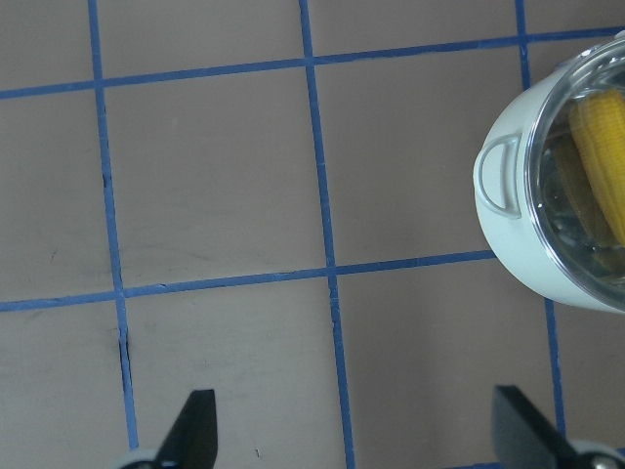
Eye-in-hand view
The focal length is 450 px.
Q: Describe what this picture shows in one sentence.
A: A white pot with a metal rim and a yellow object inside sits at the right of a grey tiled surface with blue grid lines, with dark gripper fingers visible at the bottom edge.
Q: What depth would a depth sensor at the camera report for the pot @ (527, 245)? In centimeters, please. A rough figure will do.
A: 39 centimeters.
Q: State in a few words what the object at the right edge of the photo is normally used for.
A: cooking food
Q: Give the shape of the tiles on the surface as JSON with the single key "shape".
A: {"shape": "square"}
